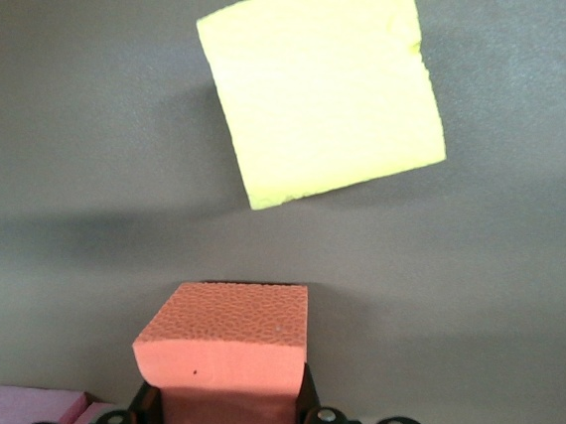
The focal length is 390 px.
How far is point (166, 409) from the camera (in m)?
0.134
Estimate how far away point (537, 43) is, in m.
0.151
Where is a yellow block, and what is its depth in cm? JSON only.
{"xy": [324, 94], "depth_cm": 10.9}
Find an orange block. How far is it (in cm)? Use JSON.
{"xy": [224, 328], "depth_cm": 13.4}
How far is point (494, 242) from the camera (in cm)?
17.0
